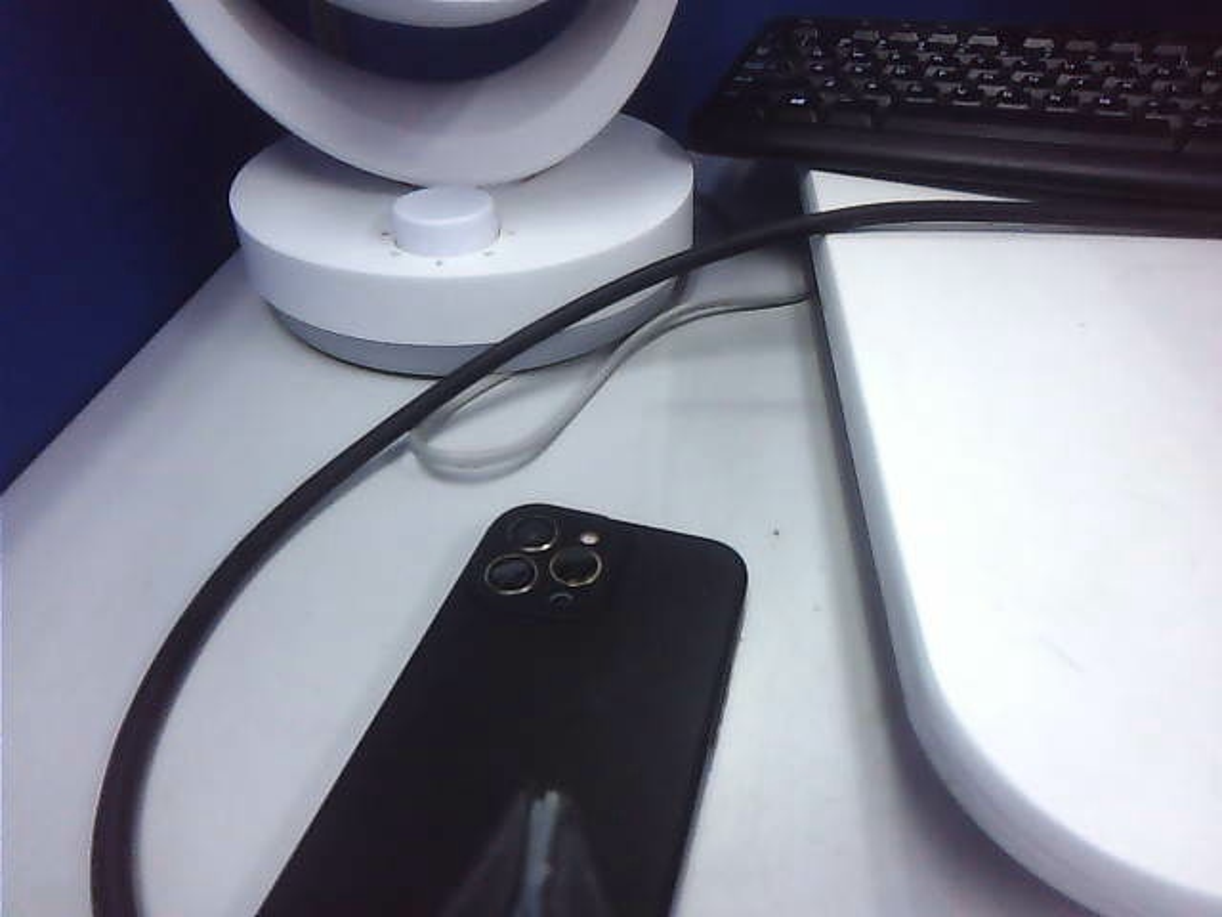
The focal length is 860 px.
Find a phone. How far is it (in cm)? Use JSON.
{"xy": [524, 774], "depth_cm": 19.6}
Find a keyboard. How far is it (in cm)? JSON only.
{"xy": [1028, 113], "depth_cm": 37.1}
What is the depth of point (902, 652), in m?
0.194
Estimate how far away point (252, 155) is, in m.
0.418
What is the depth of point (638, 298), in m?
0.347
